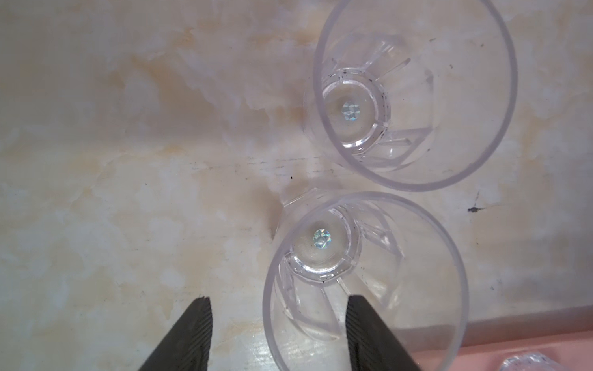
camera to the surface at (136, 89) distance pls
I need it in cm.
Approximately 17.2 centimeters

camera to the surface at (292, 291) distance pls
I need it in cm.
Approximately 20.0 centimeters

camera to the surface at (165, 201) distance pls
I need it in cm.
Approximately 18.1 centimeters

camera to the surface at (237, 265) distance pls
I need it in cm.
Approximately 19.3 centimeters

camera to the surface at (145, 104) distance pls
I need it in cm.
Approximately 17.3 centimeters

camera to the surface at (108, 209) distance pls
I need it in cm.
Approximately 17.6 centimeters

